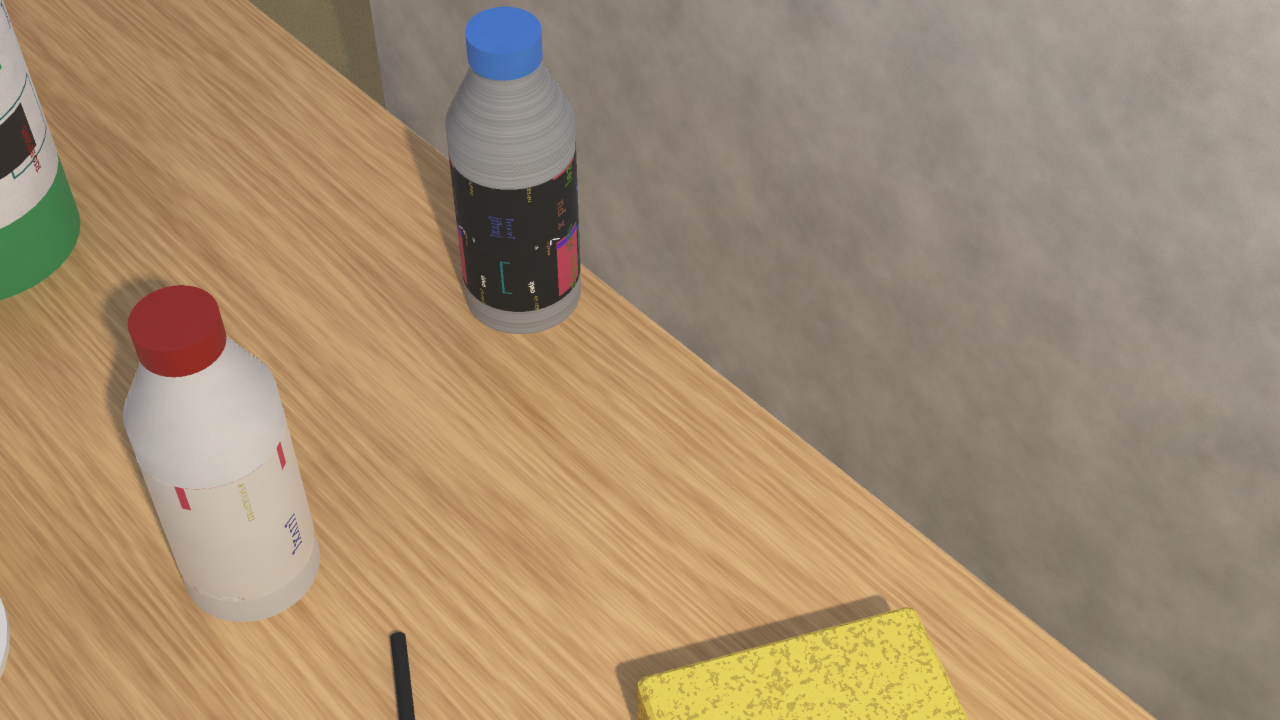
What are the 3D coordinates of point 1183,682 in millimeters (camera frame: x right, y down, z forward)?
(358, 213, 1072)

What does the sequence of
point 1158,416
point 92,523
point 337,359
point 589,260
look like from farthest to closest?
point 589,260, point 1158,416, point 337,359, point 92,523

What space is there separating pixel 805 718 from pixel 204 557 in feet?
0.75

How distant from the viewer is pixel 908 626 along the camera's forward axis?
593mm

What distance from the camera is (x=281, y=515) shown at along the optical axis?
603 millimetres

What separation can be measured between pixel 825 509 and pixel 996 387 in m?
0.41

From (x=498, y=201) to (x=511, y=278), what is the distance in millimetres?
46

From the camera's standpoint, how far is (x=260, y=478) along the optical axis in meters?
0.58

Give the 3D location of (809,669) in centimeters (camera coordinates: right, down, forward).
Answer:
(6.1, 11.1, 58.1)

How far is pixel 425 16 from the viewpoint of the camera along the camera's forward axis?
1374 millimetres

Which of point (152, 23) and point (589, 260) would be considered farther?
point (589, 260)

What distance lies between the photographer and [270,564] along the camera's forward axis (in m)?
0.61

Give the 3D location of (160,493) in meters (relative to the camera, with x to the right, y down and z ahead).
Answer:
(-0.171, 0.048, 0.580)

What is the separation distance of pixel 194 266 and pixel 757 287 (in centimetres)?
53.5

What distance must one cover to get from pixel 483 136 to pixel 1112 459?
52.3cm

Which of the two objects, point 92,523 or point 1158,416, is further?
point 1158,416

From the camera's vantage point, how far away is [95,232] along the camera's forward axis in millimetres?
777

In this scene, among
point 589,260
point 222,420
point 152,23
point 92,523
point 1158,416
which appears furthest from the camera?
point 589,260

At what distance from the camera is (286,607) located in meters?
0.64

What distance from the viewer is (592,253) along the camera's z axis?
54.10 inches

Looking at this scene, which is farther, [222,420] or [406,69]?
[406,69]

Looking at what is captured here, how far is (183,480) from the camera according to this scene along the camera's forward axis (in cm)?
56.6

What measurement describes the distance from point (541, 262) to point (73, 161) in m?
0.27
